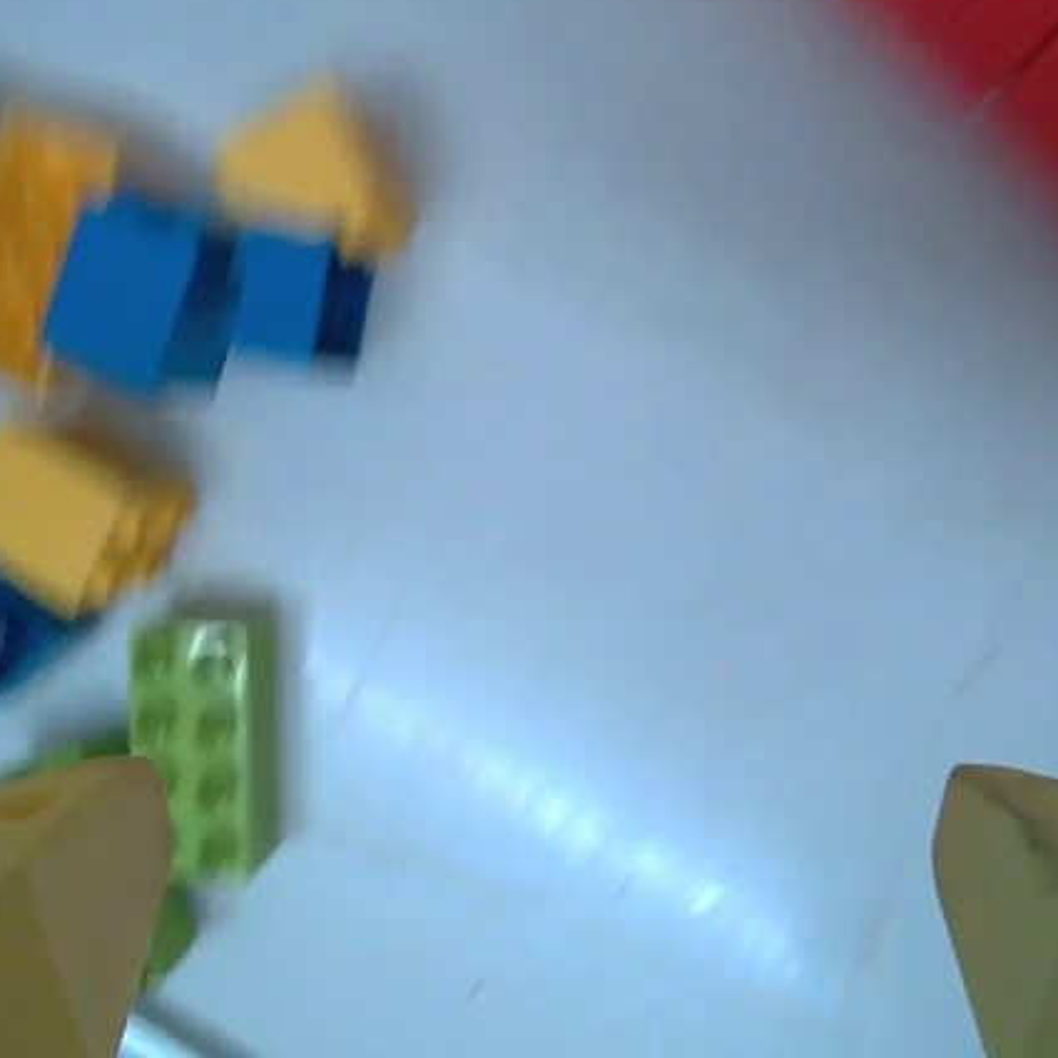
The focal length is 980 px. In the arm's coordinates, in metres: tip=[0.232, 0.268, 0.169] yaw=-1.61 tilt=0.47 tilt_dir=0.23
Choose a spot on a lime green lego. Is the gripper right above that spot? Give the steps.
Lime green lego: at (205, 673)
Spot straight below the gripper: (631, 590)
Error right in the image ≈ -0.104 m
Error up in the image ≈ -0.021 m
Image right, in the arm's axes = (cos(yaw), sin(yaw)) = (cos(-1.61), sin(-1.61)) = (-0.039, -0.999)
Image up, in the arm's axes = (-sin(yaw), cos(yaw)) = (0.999, -0.039)
Move = error right · image right + error up · image up = -0.104 · (-0.039, -0.999) + (-0.021) · (0.999, -0.039) = (-0.017, 0.105) m
New position = tip + move = (0.232, 0.268) + (-0.017, 0.105) = (0.215, 0.373) m
Length of the move = √((-0.017)² + 0.105²) = 0.106 m
Lined up (within 0.02 m)? 0.106 ≥ 0.02, so no
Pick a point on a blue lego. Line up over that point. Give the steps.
Blue lego: at (138, 312)
Spot straight below the gripper: (631, 590)
Error right in the image ≈ -0.113 m
Error up in the image ≈ 0.066 m
Image right, in the arm's axes = (cos(yaw), sin(yaw)) = (cos(-1.61), sin(-1.61)) = (-0.039, -0.999)
Image up, in the arm's axes = (-sin(yaw), cos(yaw)) = (0.999, -0.039)
Move = error right · image right + error up · image up = -0.113 · (-0.039, -0.999) + 0.066 · (0.999, -0.039) = (0.070, 0.110) m
New position = tip + move = (0.232, 0.268) + (0.070, 0.110) = (0.302, 0.378) m
Length of the move = √(0.070² + 0.110²) = 0.130 m
Lined up before the move (within 0.02 m)? 0.130 ≥ 0.02, so no
